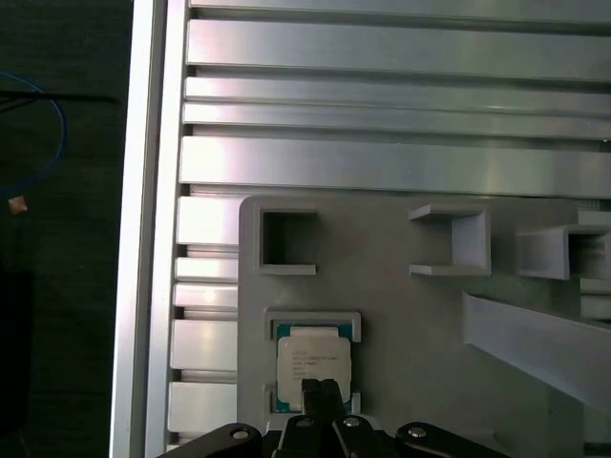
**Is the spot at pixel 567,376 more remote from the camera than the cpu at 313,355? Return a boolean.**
false

